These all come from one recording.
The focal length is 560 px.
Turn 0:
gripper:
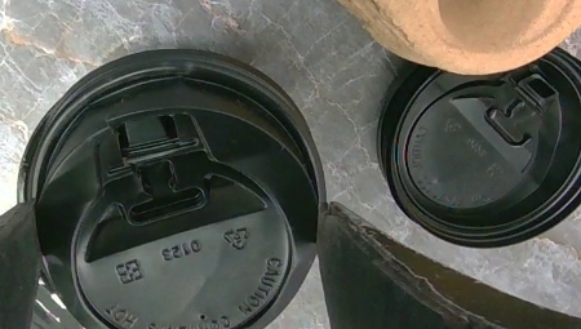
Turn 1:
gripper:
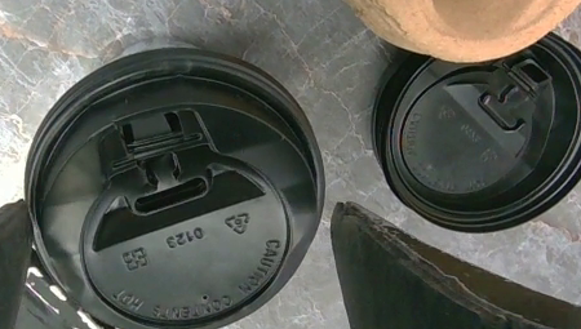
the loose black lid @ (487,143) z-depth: 27.2 centimeters
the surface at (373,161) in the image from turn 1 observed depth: 29.0 centimeters
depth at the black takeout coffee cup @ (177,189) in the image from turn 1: 14.2 centimeters
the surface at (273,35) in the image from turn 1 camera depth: 25.1 centimeters
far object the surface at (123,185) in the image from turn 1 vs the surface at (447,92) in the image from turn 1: the surface at (447,92) in the image from turn 1
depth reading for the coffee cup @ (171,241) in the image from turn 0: 14.5 centimeters
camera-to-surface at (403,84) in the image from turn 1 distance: 24.9 centimeters
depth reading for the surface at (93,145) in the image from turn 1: 13.3 centimeters
